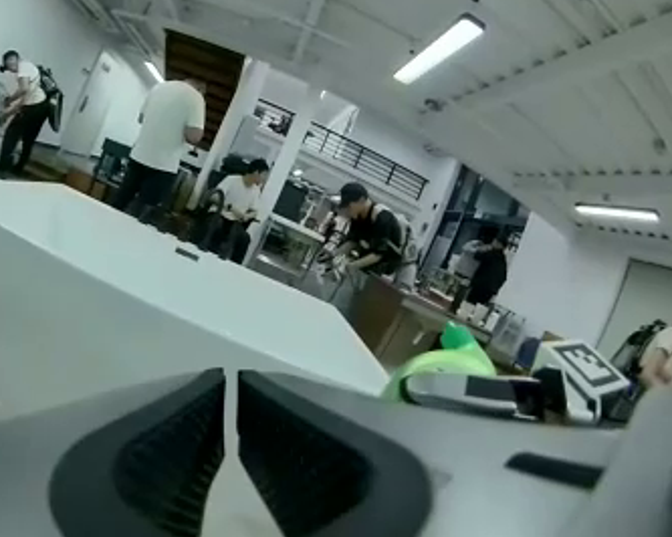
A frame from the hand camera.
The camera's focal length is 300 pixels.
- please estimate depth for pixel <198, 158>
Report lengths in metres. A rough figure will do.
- ~4.03 m
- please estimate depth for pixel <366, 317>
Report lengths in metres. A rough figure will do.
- ~2.03 m
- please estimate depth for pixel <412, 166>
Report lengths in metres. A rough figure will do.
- ~6.66 m
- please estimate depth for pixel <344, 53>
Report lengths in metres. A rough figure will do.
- ~3.23 m
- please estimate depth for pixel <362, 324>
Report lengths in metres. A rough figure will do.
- ~2.05 m
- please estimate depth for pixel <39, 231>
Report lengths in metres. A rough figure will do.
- ~0.85 m
